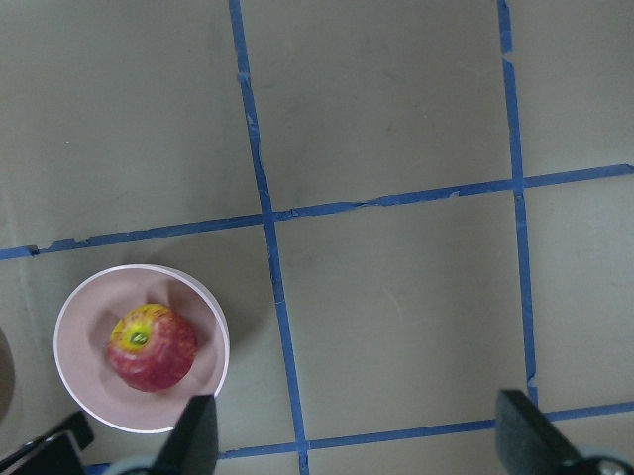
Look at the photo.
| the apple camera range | 15.6 in |
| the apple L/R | Left |
